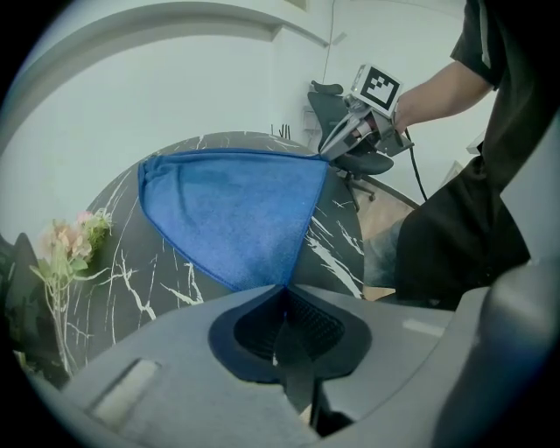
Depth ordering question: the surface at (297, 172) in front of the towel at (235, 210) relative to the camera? no
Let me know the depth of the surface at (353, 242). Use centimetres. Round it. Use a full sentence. From where the picture was taken, the surface at (353, 242) is about 14 centimetres away.
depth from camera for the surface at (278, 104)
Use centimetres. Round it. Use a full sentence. The surface at (278, 104) is at a depth of 96 centimetres.
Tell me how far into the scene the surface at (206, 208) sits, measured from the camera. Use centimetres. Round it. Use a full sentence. In this image, the depth of the surface at (206, 208) is roughly 17 centimetres.
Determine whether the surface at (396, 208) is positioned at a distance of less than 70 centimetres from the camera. no
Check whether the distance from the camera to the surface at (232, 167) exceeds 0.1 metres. yes
